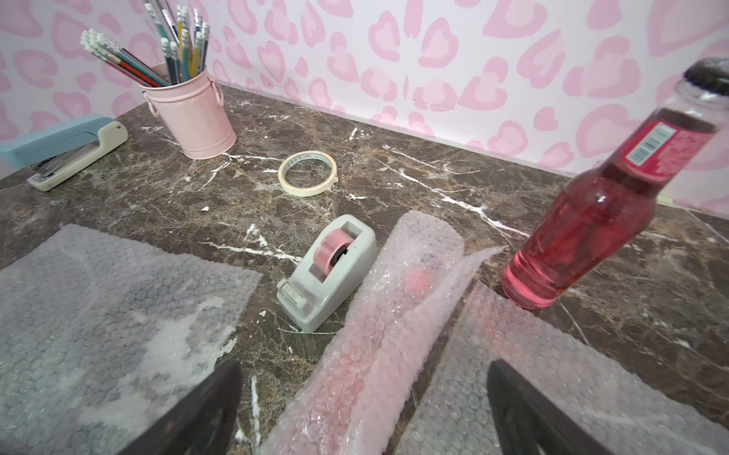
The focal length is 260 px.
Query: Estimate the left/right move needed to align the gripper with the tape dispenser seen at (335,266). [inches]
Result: Left by 1.1 in.
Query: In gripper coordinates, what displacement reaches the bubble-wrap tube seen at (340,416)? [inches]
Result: Left by 0.6 in, down by 3.6 in and forward by 1.4 in.
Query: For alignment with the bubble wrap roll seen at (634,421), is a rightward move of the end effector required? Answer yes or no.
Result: Yes.
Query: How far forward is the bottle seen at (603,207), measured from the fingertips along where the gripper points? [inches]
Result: 3.9 in.
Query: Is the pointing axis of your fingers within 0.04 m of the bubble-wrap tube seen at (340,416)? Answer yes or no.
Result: No.
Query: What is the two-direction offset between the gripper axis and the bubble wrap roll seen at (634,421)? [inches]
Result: Right by 8.9 in and down by 5.6 in.
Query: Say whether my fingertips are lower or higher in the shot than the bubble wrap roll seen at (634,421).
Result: Higher.
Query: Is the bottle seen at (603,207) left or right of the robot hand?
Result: Right.
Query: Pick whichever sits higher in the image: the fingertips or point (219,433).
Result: The fingertips.
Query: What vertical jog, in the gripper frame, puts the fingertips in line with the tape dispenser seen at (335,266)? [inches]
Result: Down by 2.4 in.
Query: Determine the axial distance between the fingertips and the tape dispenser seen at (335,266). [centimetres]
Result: 15.4 cm.
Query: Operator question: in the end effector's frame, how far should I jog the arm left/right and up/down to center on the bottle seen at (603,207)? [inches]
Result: Right by 6.4 in and up by 0.9 in.
